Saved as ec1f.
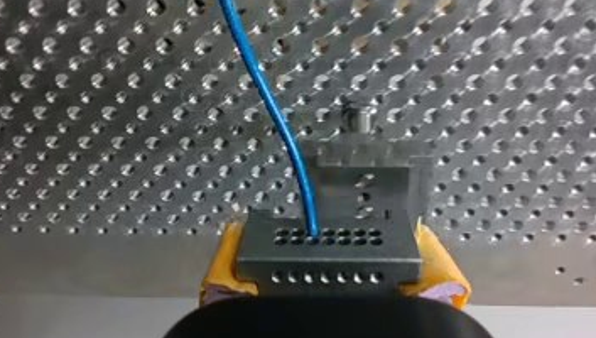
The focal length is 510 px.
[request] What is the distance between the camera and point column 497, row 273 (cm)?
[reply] Its depth is about 34.4cm.
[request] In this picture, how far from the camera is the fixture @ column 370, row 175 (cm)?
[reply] Its depth is about 16.0cm.
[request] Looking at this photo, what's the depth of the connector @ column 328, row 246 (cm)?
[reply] About 11.5cm.
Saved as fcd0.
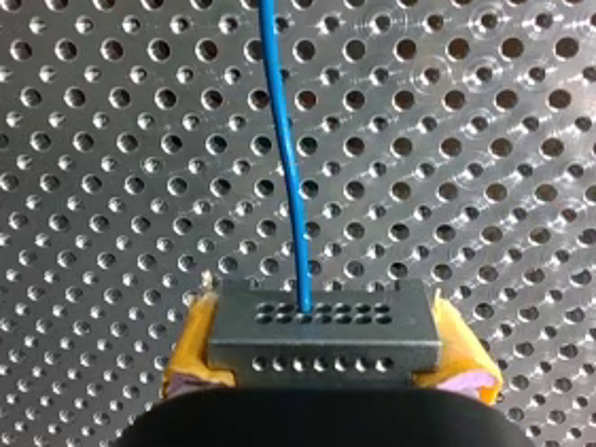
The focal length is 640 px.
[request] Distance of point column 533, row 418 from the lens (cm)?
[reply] 31.7cm, roughly.
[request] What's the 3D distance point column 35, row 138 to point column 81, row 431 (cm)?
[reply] Looks like 17.2cm.
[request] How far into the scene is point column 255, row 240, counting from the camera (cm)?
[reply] 29.6cm.
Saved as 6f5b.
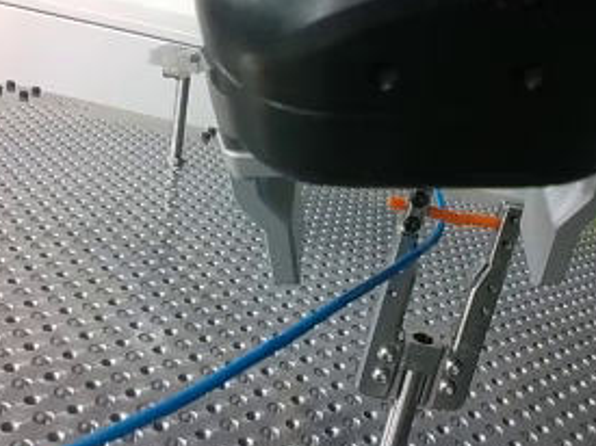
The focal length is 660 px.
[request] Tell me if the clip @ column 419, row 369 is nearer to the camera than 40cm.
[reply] Yes
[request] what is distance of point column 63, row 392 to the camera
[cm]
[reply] About 33.1cm.
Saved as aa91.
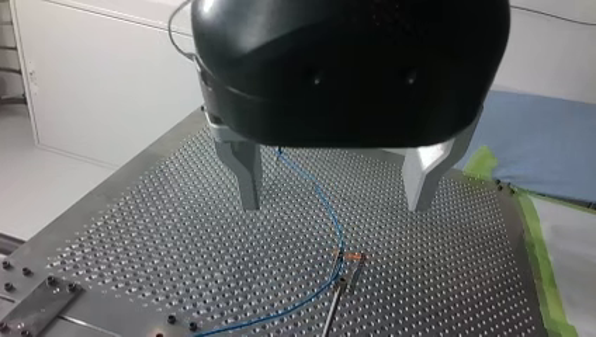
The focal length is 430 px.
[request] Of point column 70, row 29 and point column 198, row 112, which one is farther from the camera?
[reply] Farther: point column 70, row 29
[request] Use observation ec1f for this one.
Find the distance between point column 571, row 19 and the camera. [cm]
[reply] Close to 24.0cm.
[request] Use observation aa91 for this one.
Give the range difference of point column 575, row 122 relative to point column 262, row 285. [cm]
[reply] Around 65.0cm, I think.
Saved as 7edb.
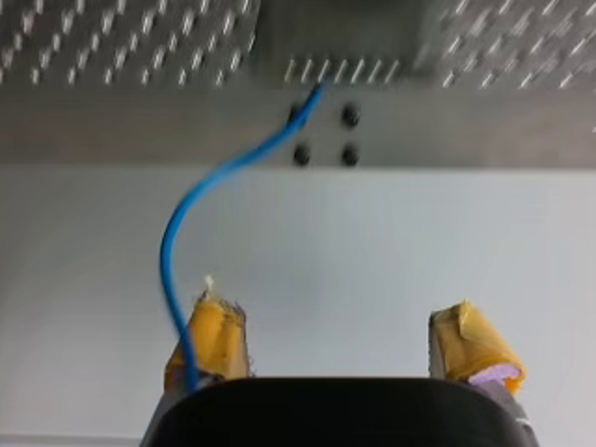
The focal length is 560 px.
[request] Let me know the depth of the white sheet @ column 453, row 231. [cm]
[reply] Roughly 83.1cm from the viewpoint.
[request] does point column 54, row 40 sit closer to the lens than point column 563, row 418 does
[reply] Yes
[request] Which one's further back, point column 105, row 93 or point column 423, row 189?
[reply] Farther: point column 423, row 189
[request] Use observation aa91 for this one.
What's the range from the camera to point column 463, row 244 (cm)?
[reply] 81.6cm.
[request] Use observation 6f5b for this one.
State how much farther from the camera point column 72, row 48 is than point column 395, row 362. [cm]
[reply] 110.5cm more distance.
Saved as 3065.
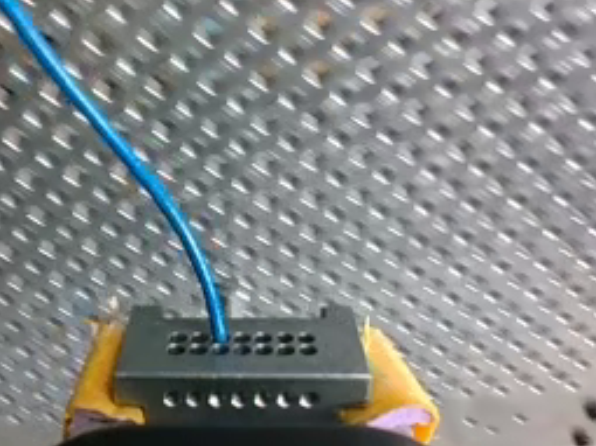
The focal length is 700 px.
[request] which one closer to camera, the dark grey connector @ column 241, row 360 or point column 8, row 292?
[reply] The dark grey connector @ column 241, row 360 is closest.
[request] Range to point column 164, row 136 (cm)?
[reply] Its depth is about 28.4cm.
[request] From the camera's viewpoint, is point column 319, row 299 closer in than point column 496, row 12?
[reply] No
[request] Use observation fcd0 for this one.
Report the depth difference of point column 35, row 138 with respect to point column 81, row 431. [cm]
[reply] Looks like -7.3cm.
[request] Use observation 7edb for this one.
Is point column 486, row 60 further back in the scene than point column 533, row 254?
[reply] No
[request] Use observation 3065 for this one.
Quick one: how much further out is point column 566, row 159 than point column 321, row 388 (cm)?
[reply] Close to 19.7cm.
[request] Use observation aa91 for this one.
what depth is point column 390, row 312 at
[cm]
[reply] Point column 390, row 312 sits about 63.8cm away.
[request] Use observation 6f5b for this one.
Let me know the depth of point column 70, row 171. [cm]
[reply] Point column 70, row 171 sits about 60.4cm away.
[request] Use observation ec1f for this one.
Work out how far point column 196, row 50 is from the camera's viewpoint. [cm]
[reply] Point column 196, row 50 sits about 26.6cm away.
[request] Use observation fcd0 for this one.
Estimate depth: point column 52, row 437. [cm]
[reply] I'd say 36.9cm.
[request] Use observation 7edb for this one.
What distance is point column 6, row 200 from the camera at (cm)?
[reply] 90.8cm from the camera.
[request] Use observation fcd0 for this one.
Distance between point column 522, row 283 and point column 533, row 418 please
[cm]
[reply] Looks like 7.9cm.
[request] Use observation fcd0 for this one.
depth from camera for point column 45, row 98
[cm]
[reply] Close to 28.1cm.
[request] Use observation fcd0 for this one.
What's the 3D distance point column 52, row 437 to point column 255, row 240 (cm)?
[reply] The distance is about 18.2cm.
